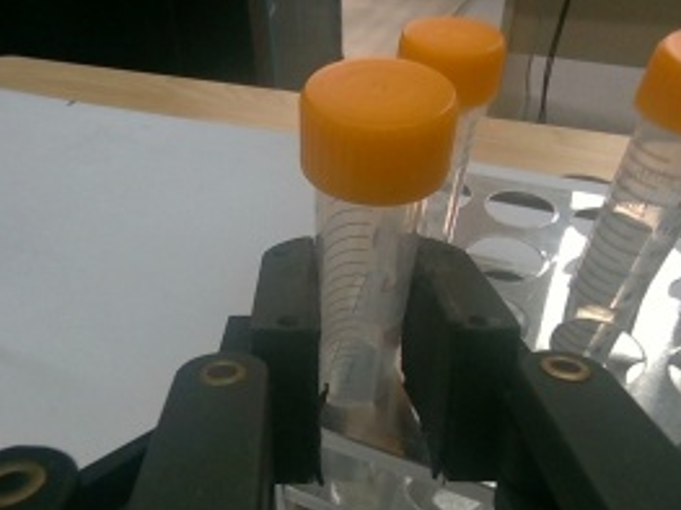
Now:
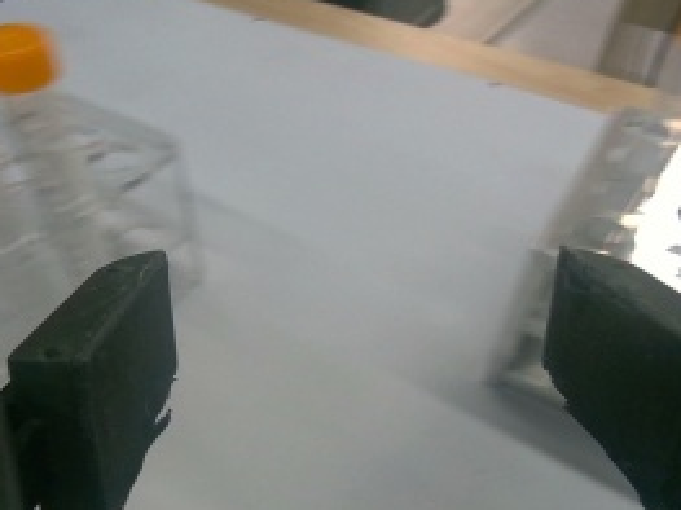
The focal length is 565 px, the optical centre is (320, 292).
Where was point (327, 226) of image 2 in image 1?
[107, 350]
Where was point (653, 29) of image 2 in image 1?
[538, 55]
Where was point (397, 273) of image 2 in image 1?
hidden
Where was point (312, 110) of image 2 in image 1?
[114, 201]
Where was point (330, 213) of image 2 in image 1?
[113, 332]
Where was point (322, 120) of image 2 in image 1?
[124, 212]
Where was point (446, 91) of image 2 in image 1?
[272, 158]
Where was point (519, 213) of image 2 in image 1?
hidden
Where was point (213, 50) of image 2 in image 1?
[14, 145]
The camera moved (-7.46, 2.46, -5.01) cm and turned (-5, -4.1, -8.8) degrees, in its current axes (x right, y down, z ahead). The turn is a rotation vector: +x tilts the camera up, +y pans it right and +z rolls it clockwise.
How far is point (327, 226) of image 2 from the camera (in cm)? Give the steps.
Match in image 1: (107, 350)
Lens distortion: small
With the camera's turn undone = (107, 350) rotated by (5, 4.1, 8.8) degrees = (150, 271)
Parallax in x = 150 - 327 = -177 px
Pixels from centre = 150 - 320 = -170 px
Depth = (focal length * move right - pixels from centre * move ahead) / parallax = (565 * (-7.46) - (-170) * (-5.01)) / (-177) = (-4214.9 - 851.7) / (-177) = -5066.6 / (-177) = 28.6 cm
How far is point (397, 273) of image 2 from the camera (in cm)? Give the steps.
Match in image 1: hidden, so can't triangulate
Estimated depth ≈ 26.2 cm
